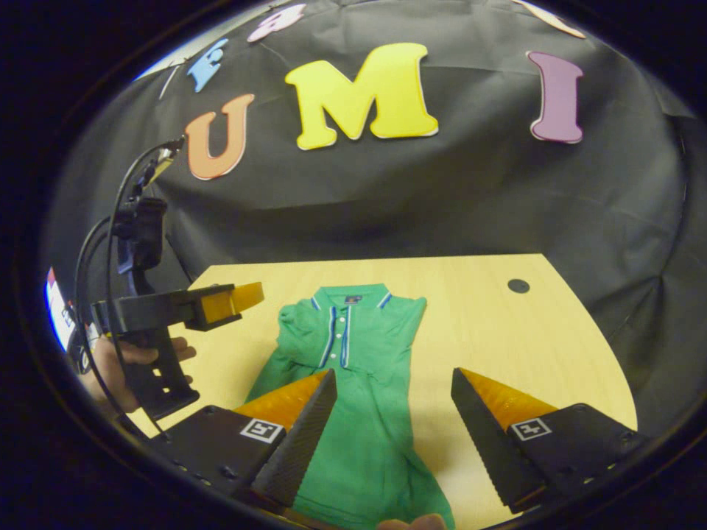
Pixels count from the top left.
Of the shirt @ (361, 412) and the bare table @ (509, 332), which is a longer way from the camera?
The bare table
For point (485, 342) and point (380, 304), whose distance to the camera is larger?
Point (380, 304)
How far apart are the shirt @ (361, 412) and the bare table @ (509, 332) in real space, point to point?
30.3 cm
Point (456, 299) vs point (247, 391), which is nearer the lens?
Point (247, 391)
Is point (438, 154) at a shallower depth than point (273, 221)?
Yes
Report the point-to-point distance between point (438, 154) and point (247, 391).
66.3 cm
